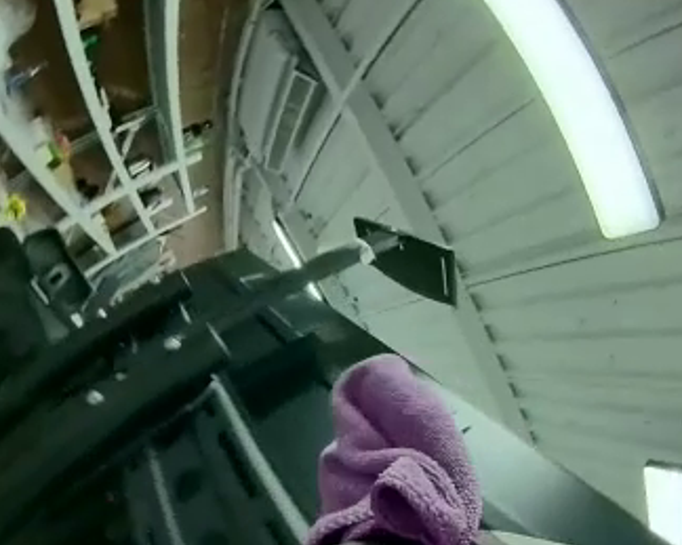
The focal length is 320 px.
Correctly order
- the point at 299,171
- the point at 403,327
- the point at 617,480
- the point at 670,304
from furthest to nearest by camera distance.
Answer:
the point at 299,171 → the point at 403,327 → the point at 617,480 → the point at 670,304

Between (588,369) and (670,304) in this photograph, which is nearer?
(670,304)

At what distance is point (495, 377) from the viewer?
193.2cm

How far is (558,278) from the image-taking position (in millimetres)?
1354

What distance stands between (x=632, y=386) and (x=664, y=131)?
1.209 meters

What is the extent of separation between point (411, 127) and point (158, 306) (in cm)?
181.8

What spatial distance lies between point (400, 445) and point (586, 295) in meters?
1.601

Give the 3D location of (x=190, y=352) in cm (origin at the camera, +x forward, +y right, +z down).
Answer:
(31.0, -14.8, 6.9)

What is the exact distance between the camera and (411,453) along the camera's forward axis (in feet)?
0.303

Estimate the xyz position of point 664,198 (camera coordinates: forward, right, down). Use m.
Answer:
(0.827, 1.137, -0.378)

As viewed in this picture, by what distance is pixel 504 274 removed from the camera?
167.8 centimetres

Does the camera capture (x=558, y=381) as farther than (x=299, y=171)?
No

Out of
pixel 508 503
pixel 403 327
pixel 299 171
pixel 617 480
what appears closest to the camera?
pixel 508 503

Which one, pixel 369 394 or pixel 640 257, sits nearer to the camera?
pixel 369 394

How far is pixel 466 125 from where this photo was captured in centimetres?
156.2

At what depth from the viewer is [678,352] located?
0.843m

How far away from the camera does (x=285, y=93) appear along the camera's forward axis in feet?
7.714

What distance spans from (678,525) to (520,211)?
1.713 metres

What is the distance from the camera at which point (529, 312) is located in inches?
62.68

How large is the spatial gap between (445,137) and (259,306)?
1645 mm

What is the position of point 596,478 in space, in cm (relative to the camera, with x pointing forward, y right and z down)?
(137.0, 169.1, 135.2)

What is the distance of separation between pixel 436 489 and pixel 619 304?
156.9cm

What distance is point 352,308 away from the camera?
3786mm
